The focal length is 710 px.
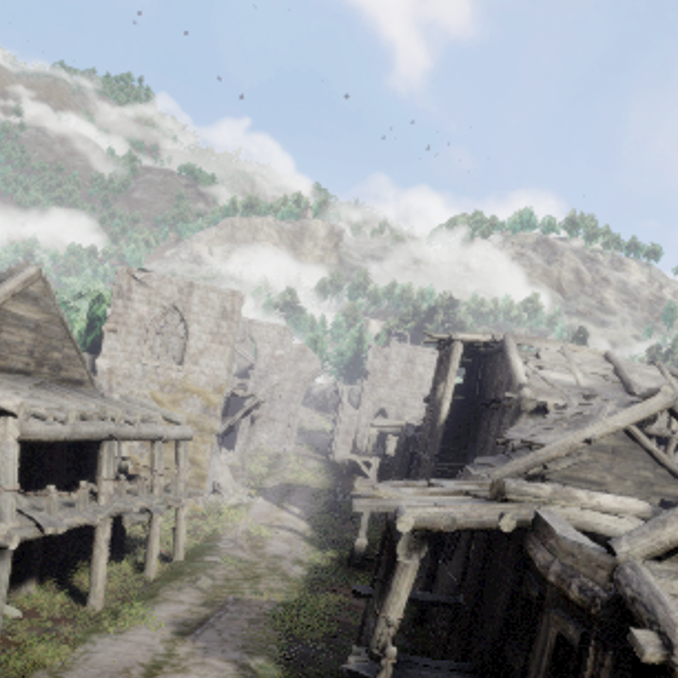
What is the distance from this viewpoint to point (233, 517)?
1368 inches

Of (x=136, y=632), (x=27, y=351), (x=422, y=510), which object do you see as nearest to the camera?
(x=422, y=510)

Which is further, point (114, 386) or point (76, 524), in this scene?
point (114, 386)

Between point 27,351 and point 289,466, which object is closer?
point 27,351

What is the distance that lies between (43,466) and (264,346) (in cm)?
4074

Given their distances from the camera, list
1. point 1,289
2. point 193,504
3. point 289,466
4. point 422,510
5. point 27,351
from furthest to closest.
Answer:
point 289,466 → point 193,504 → point 27,351 → point 1,289 → point 422,510

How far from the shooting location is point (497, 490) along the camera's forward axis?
12.6 metres

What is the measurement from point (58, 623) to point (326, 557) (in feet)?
46.4

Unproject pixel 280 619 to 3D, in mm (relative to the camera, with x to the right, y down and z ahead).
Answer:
(-1656, 8348, 20449)

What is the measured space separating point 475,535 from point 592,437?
12.6ft

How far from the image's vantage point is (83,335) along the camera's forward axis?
4479 centimetres

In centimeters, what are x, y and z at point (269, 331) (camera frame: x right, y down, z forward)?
(-547, -20, 6144)

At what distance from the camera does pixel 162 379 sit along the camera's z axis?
36650 mm

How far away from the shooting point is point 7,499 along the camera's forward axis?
15.7 meters

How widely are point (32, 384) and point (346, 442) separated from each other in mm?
42014

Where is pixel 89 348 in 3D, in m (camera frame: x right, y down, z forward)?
(-14.37, 0.98, 44.48)

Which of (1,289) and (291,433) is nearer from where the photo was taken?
(1,289)

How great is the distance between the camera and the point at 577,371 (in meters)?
27.9

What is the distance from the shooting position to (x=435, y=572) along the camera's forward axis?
21.6 m

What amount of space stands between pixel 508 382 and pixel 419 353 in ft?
111

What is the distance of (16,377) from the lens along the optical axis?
785 inches

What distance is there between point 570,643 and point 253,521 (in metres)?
27.4

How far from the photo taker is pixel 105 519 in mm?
20074
